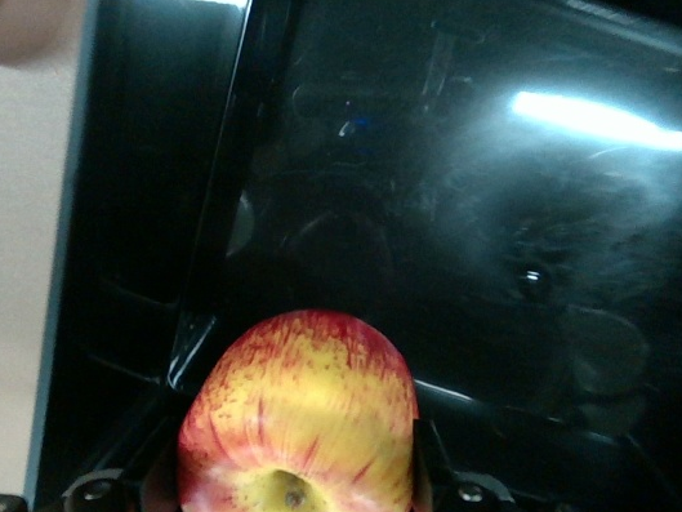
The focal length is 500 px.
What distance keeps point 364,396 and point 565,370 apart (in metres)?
0.143

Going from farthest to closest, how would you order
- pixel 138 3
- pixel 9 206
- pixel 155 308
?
pixel 9 206
pixel 155 308
pixel 138 3

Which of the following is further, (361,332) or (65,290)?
(361,332)

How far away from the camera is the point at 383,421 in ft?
0.427

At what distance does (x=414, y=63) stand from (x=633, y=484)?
0.757 feet

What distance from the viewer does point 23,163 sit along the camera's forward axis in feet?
0.730

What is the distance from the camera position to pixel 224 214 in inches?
8.74

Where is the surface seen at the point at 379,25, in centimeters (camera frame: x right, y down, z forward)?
(1.5, -9.0, 19.6)

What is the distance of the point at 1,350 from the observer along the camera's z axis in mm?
253

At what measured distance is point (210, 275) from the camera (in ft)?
0.758

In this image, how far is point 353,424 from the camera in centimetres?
12.5

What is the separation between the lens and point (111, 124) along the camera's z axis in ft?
0.415

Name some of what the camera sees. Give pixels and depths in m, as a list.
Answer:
- apple (297,440): 0.123 m
- box (520,210): 0.214 m

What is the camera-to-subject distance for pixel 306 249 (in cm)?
22.4

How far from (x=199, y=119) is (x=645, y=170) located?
0.588 feet

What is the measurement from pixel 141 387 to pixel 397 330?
0.121 m

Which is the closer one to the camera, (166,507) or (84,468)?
(166,507)

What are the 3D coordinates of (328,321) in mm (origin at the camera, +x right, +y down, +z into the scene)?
(-4, 20, 154)
